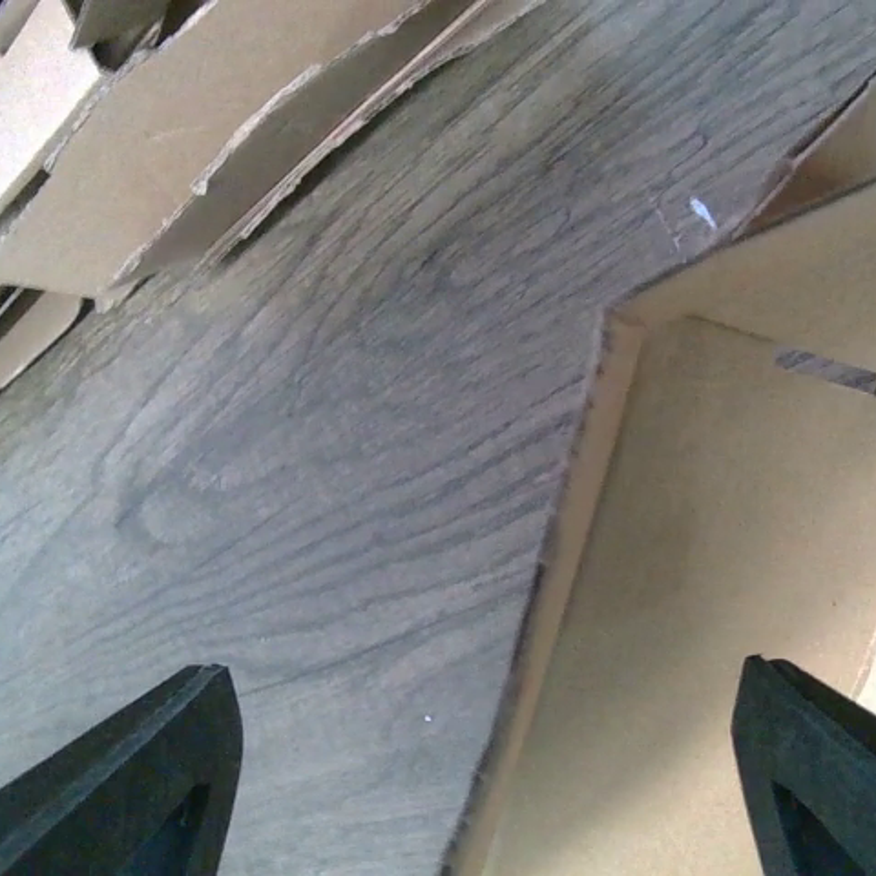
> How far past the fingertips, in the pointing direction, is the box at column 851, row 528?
2.3 in.
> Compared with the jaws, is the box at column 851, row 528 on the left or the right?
Right.
